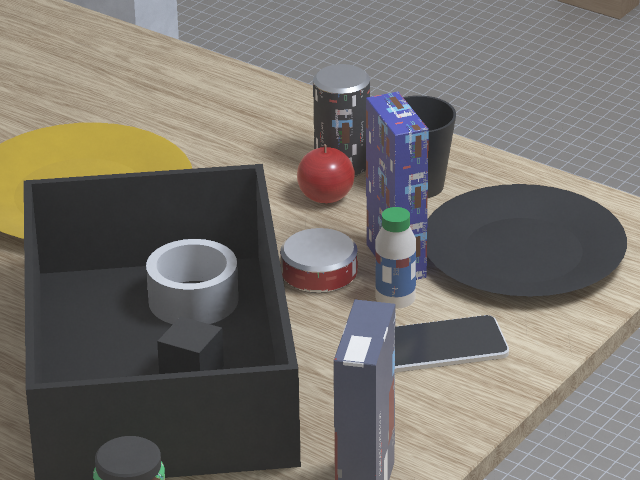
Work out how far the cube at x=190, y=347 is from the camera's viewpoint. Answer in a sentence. Looking through the camera, the cube at x=190, y=347 is about 2.39 metres away.
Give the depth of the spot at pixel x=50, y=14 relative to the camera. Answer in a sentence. In camera coordinates, the spot at pixel x=50, y=14 has a depth of 3.12 metres.
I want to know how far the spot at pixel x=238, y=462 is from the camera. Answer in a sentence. From the lens, the spot at pixel x=238, y=462 is about 2.30 metres away.
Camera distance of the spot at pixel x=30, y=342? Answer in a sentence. The z-distance from the camera to the spot at pixel x=30, y=342 is 2.29 metres.
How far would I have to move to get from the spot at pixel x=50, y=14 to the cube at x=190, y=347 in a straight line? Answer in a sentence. The distance of the spot at pixel x=50, y=14 from the cube at x=190, y=347 is about 0.86 metres.
